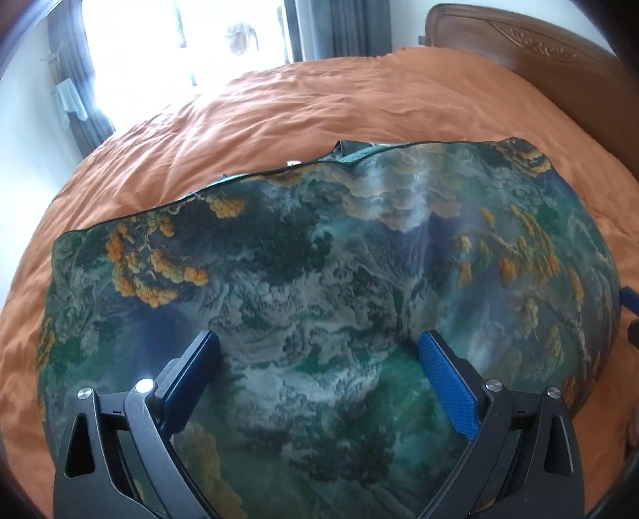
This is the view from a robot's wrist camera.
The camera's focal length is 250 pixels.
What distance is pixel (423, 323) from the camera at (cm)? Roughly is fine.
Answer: Approximately 12 cm.
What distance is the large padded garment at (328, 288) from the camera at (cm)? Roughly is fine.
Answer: Approximately 14 cm.
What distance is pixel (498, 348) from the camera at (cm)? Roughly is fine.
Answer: Approximately 11 cm.
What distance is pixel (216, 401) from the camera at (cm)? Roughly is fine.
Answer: Approximately 11 cm.
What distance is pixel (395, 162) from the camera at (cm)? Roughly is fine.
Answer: Approximately 17 cm.
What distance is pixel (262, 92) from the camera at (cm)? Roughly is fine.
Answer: Approximately 52 cm.
